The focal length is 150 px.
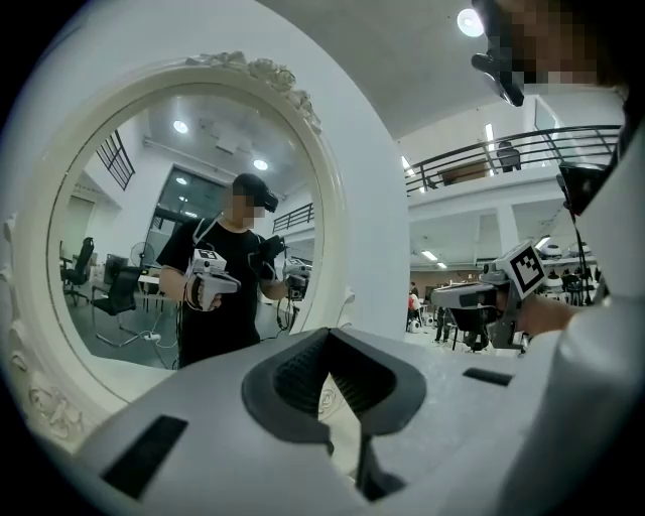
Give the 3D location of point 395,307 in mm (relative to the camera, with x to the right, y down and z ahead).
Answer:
(290, 214, 572)

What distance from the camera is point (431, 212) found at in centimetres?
219.8

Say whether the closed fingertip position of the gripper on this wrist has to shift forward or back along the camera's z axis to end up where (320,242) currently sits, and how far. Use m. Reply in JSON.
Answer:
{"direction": "forward", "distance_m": 0.200}

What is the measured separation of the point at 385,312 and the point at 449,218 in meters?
2.599

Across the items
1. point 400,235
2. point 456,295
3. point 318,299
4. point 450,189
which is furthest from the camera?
point 450,189

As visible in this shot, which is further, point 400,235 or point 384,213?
point 400,235

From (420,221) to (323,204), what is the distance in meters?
2.779

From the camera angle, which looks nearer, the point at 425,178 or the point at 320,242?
the point at 320,242

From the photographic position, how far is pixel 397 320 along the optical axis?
59.1 centimetres

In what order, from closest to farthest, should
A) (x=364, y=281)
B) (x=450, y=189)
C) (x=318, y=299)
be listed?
(x=318, y=299)
(x=364, y=281)
(x=450, y=189)

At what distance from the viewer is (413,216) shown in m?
2.456

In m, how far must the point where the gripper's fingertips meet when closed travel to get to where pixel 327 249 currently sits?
0.206

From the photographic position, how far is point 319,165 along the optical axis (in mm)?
293

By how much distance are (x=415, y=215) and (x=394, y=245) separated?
7.804 ft

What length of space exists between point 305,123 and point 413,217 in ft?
9.092

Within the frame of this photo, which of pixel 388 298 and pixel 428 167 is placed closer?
pixel 388 298

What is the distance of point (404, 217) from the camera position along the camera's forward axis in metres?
0.725

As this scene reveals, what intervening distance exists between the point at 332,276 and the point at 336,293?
0.112ft

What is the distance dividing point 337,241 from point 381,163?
1.595 feet

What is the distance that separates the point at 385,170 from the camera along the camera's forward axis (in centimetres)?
58.9

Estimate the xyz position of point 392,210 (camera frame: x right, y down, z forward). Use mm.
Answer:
(285, -191, 593)

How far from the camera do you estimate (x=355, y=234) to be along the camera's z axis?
0.378m

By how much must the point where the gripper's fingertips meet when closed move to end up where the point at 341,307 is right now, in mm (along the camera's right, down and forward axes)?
(25, 50, 181)

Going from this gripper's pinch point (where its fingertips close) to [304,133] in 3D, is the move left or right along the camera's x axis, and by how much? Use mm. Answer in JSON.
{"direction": "left", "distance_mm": 49}

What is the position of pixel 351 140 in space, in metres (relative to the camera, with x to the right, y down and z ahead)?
(0.082, -0.356, 0.401)

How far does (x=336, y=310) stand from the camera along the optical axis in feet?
0.924

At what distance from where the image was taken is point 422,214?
7.633 ft
